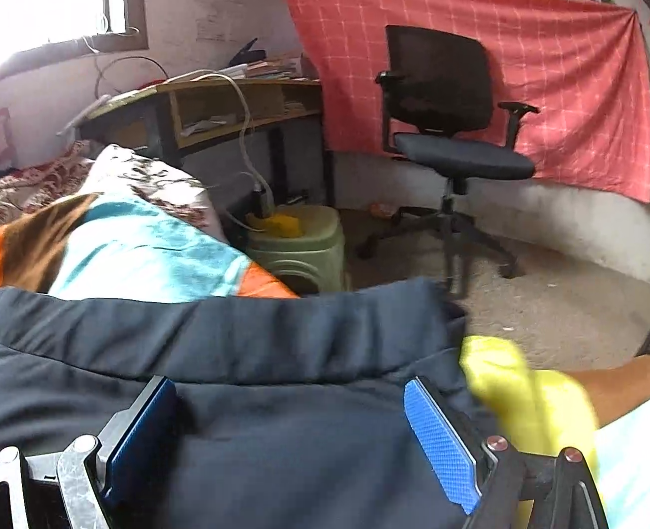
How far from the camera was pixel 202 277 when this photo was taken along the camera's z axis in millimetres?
267

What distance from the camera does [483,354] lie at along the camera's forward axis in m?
0.251

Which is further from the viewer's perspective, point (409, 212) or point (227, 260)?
point (409, 212)

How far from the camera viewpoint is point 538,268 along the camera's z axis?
46.99 inches

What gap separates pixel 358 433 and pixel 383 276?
1071 millimetres

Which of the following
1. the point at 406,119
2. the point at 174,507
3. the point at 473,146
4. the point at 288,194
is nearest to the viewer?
the point at 174,507

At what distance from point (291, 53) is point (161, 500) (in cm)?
162.3

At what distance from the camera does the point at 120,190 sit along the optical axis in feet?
1.066

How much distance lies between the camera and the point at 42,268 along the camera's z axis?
0.229 m

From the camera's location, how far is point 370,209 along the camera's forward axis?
1.611 metres

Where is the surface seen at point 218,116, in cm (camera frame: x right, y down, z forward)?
(-25.5, -37.8, 67.5)

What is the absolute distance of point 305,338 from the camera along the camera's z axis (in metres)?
0.137

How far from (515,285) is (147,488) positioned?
4.403 ft

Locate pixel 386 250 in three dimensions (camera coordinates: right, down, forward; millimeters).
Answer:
(265, -61, 1305)

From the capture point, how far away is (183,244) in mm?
289

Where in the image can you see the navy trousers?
[245, 422]

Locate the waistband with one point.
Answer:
(195,327)

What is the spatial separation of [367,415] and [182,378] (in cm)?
8.2

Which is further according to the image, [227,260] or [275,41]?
[275,41]
